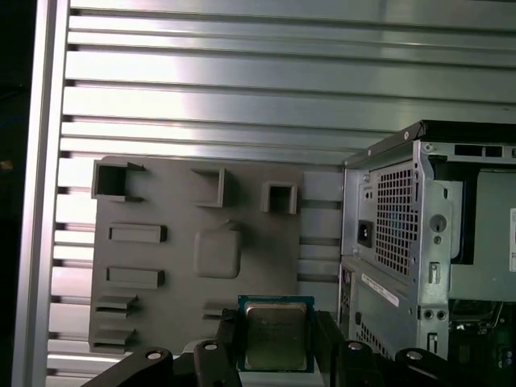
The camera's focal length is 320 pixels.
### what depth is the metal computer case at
17.2 cm

